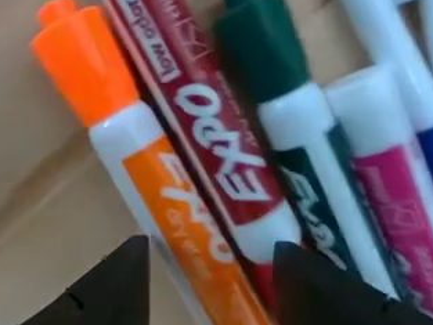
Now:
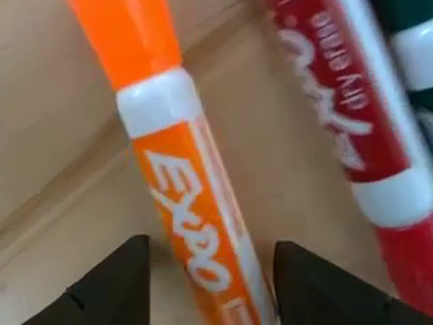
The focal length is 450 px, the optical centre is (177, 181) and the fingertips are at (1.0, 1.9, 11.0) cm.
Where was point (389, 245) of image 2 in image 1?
[266, 278]
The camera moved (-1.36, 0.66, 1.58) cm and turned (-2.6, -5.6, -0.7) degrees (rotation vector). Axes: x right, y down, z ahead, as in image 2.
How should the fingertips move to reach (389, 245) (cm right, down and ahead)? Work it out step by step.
Same point in image 1: (266, 278)
Lens distortion: small
Corrected for the turn = (266, 278) rotated by (2.6, 5.6, 0.7) degrees = (311, 260)
Shift in x = 311 - 389 = -78 px
Pixels from centre = 311 - 177 = 134 px
Depth = (focal length × move right - pixels from centre × move ahead) / shift = (450 × (-1.36) - 134 × 1.58) / (-78) = (-612 - 211.72) / (-78) = -823.72 / (-78) = 10.6 cm
Right of the camera = (x - centre x) × depth / focal length = (389 - 177) × 10.6 / 450 = 5.0 cm
Down from the camera = (y - centre y) × depth / focal length = (245 - 181) × 10.6 / 450 = 1.5 cm
From the fingertips = (right, down, depth) - fingertips = (5.0, 1.5, 10.6) - (1.0, 1.9, 11.0) = (4.0, -0.4, -0.4) cm
Between the fingers? maybe
